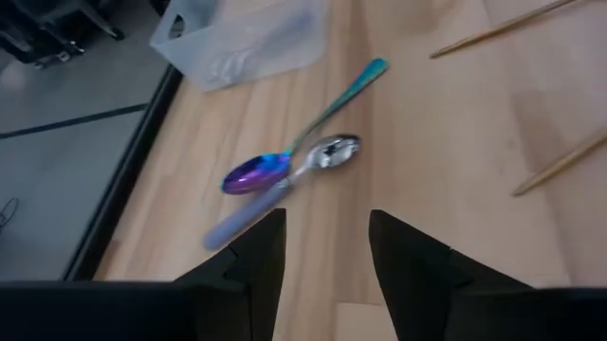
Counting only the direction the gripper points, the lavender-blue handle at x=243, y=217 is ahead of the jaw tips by 0.143 m.
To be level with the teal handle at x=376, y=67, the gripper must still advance 0.233 m.
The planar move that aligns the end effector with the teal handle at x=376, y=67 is 0.061 m right and 0.050 m up.
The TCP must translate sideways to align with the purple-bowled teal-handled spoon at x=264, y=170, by 0.047 m left.
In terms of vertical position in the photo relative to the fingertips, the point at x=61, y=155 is further up.
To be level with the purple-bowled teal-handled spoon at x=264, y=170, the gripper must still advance 0.161 m.
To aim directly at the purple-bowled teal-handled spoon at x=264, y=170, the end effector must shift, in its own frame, down.
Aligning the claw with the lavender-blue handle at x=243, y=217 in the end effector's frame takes 0.065 m left and 0.073 m down.
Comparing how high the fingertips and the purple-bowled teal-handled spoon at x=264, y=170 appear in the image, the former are lower.
